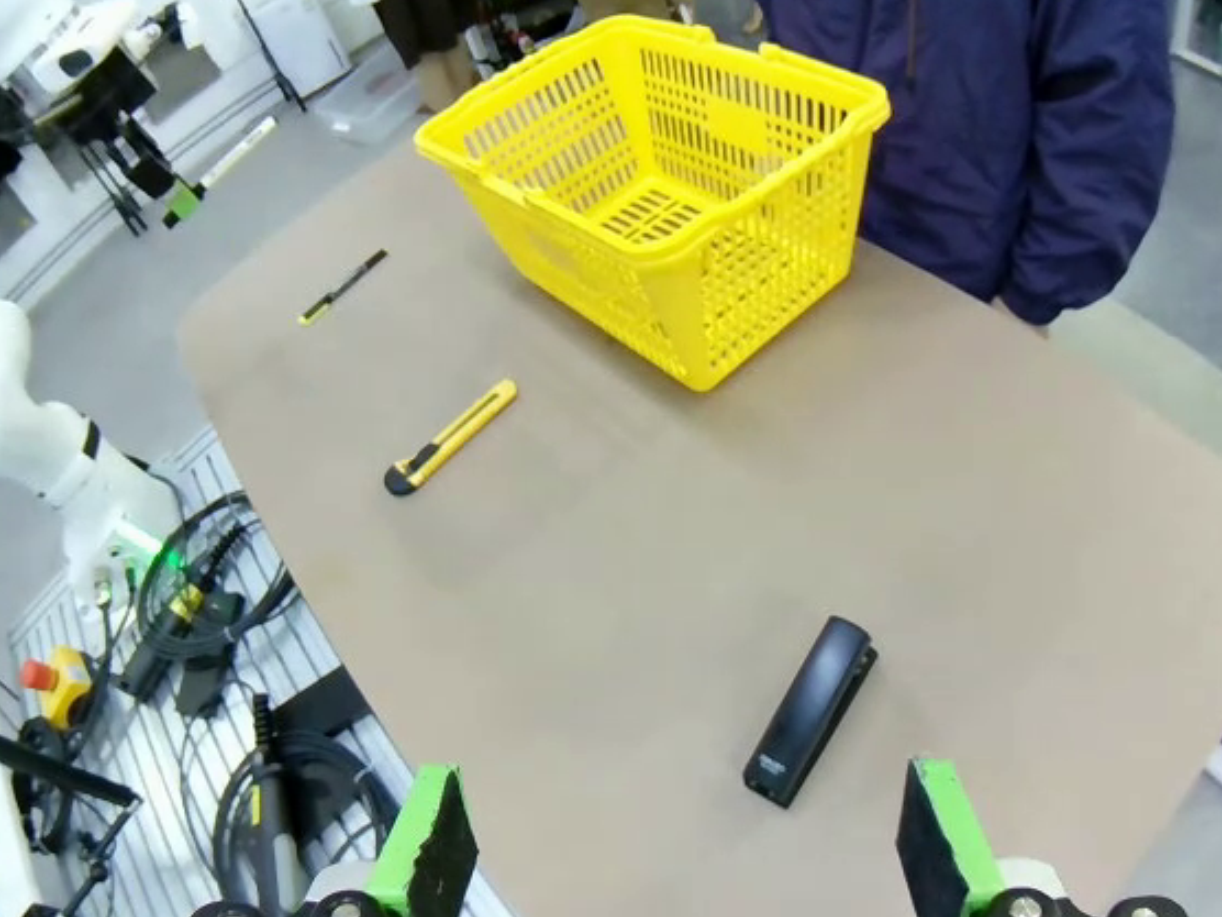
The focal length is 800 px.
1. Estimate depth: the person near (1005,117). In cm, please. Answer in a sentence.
Measured from the camera, the person near (1005,117) is 63.0 cm away.
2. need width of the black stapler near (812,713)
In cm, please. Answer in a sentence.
The physical width of the black stapler near (812,713) comes out to 3.6 cm.
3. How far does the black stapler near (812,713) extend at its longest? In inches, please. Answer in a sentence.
The longest side of the black stapler near (812,713) is approximately 4.5 in.
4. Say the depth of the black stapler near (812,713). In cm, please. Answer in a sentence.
In camera coordinates, the black stapler near (812,713) has a depth of 45.8 cm.
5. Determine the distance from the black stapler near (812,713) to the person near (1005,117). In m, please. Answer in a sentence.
Measured point to point, the black stapler near (812,713) and the person near (1005,117) are 0.570 m apart.
